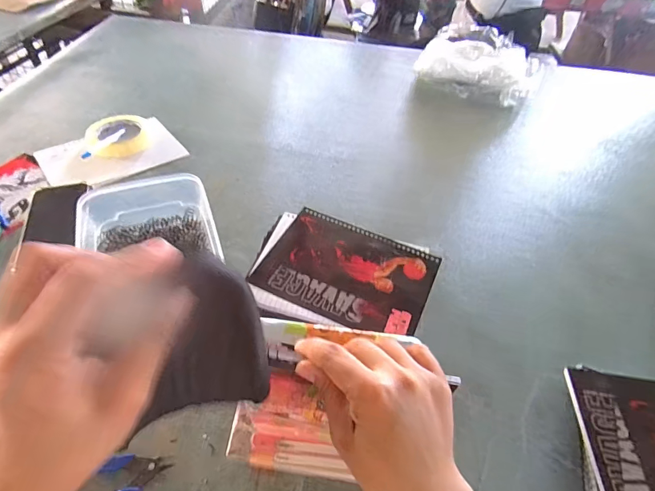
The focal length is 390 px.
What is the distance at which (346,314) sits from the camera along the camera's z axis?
1.420 feet

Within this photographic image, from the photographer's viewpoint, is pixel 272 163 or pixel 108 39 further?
pixel 108 39

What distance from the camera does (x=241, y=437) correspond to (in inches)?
14.87

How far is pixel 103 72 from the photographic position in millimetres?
917

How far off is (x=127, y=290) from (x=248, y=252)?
0.373m

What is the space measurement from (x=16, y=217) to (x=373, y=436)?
61.9cm

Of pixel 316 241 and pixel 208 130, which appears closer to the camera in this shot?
pixel 316 241

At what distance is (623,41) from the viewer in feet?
7.179

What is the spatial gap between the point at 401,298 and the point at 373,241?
96 millimetres

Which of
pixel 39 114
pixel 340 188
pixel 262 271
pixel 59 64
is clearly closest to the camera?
pixel 262 271

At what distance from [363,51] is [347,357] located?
3.513 feet

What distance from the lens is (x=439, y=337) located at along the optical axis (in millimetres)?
482

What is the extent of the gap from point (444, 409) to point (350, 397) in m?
0.061

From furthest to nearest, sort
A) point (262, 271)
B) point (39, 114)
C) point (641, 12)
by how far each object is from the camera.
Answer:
point (641, 12), point (39, 114), point (262, 271)

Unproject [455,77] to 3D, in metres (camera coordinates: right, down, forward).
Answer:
(0.303, -0.399, 0.937)

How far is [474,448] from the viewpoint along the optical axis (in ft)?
1.326

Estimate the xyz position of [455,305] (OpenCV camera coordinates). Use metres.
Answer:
(0.166, 0.078, 0.514)

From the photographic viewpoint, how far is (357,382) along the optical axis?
22.7cm

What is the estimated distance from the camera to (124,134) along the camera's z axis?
72.8 centimetres

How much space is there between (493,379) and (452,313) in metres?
0.090

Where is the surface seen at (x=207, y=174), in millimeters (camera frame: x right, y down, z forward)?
(-203, -120, 667)

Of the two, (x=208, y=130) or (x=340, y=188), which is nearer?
(x=340, y=188)

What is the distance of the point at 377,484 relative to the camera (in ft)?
0.726
